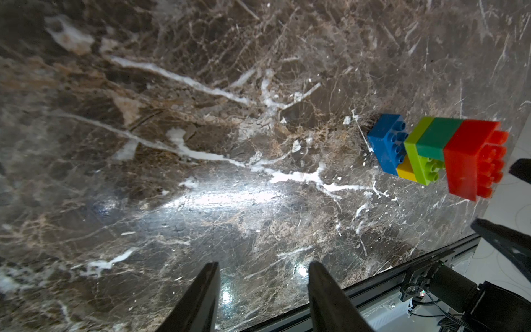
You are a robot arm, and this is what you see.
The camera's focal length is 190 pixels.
Fingertips to the smaller yellow brick at pixel (404, 170), what's the distance?
1: 0.193 m
2: 0.344 m

1

Fingertips to the blue brick at pixel (388, 135), what's the distance?
1: 0.180 m
2: 0.125 m

1

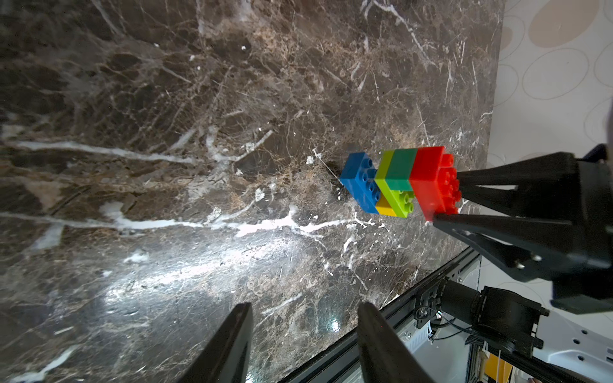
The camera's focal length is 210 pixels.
Fingertips to the blue brick at pixel (358, 173), what's the distance?
1: 0.149 m
2: 0.092 m

1

Fingertips to the marble, what's the distance?
1: 0.429 m
2: 0.244 m
3: 0.139 m
4: 0.079 m

3

